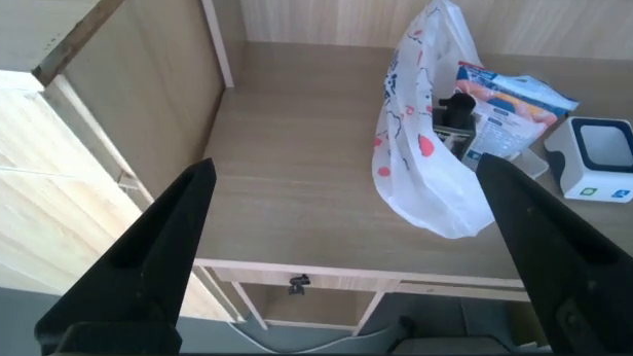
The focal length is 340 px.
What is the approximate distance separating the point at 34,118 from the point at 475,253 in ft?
1.596

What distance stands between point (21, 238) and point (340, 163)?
53.9cm

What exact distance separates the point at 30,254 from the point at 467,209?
0.754m

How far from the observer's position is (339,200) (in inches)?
18.80

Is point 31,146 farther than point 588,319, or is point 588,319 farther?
point 31,146

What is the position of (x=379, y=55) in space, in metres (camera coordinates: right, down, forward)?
(0.120, -0.236, 0.664)

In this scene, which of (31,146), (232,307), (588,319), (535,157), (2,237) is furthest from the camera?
(232,307)

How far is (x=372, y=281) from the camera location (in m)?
0.502

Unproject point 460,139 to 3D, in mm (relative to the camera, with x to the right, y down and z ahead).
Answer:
(186, -50, 448)

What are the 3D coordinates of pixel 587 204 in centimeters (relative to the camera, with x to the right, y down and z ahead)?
(38.1, 3.7, 48.8)

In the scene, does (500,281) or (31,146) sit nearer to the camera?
(31,146)

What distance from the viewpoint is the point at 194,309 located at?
34.14 inches

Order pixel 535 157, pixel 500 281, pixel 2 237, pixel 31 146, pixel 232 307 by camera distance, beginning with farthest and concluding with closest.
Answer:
1. pixel 232 307
2. pixel 2 237
3. pixel 535 157
4. pixel 500 281
5. pixel 31 146

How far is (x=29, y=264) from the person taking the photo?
2.302 ft

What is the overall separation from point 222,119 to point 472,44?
1.339ft

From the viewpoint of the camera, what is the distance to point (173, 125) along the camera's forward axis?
0.451 metres

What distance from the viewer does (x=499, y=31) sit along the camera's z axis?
0.628 m

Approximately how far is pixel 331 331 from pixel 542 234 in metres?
1.013

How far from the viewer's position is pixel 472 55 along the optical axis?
53.4cm

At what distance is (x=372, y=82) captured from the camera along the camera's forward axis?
62.0 centimetres

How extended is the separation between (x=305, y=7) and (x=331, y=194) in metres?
0.358

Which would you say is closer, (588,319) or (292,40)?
(588,319)

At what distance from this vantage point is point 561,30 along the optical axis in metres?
0.619
